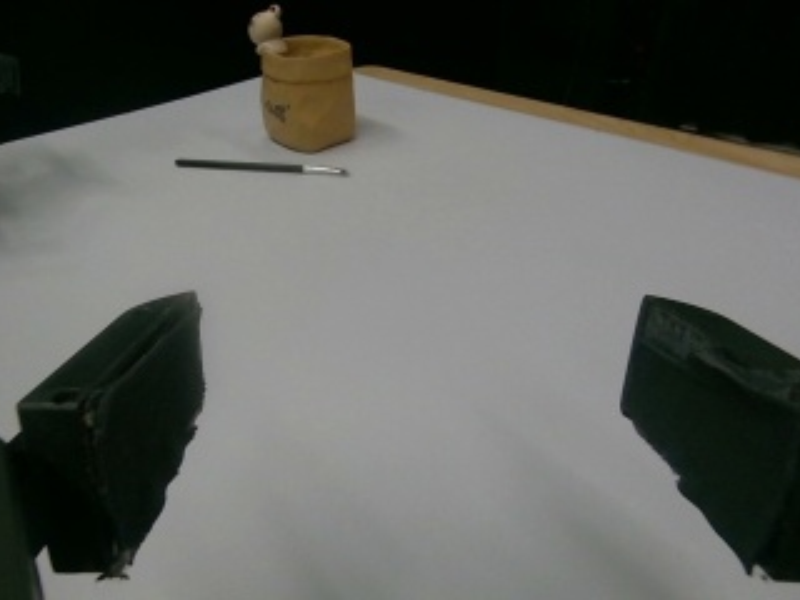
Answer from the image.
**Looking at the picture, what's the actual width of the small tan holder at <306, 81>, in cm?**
Looks like 7 centimetres.

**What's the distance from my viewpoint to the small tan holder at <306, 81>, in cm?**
Depth: 42 centimetres.

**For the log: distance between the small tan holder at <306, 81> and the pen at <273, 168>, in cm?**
~7 centimetres

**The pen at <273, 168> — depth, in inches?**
The pen at <273, 168> sits about 17 inches away.

